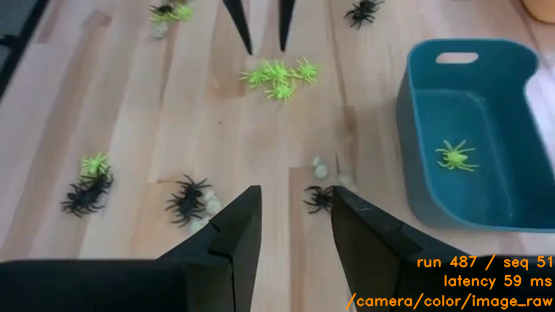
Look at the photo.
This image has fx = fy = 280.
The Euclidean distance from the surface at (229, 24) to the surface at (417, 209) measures 28.5 cm.
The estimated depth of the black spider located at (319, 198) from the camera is 24.1 cm.
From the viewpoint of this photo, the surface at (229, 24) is 33.7 cm away.
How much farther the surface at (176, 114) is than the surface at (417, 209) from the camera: 7.3 cm.
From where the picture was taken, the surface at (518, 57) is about 22.8 cm away.
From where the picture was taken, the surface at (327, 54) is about 30.8 cm away.
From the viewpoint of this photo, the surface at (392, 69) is 29.4 cm away.
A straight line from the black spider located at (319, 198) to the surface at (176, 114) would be 16.6 cm long.
